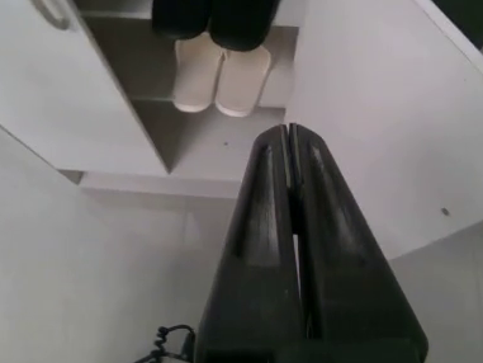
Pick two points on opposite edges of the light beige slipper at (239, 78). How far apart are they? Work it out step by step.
Physical size ≈ 8.6 cm
Endpoints: (221, 72), (263, 86)
Size in pixels = √((263 − 221)² + (86 − 72)²) = 44 px
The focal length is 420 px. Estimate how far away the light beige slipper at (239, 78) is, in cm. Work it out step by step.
Depth = focal length × physical size / size in pixels = 420 × 8.6 / 44 = 82.1 cm
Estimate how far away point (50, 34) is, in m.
0.454
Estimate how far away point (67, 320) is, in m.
1.041
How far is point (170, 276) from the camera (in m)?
1.058
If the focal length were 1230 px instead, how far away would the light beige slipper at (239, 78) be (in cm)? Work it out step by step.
Depth = focal length × physical size / size in pixels = 1230 × 8.6 / 44 = 240.4 cm
